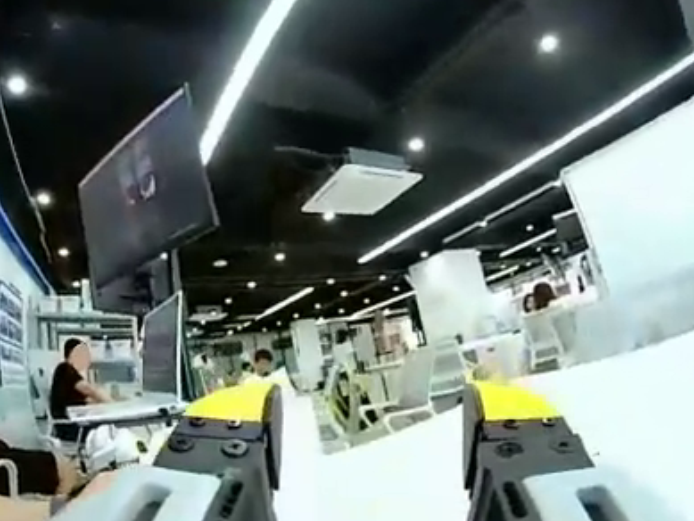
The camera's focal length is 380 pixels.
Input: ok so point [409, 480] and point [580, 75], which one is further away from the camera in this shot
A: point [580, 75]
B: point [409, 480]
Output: A: point [580, 75]
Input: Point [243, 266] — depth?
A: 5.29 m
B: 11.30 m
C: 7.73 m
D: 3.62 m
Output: A: 5.29 m
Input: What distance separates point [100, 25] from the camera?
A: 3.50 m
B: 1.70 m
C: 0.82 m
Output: B: 1.70 m
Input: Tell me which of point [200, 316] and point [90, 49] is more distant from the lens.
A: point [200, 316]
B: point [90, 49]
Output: A: point [200, 316]
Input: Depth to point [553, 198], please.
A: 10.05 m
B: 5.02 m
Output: B: 5.02 m
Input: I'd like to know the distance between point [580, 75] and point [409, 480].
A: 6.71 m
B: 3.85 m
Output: B: 3.85 m
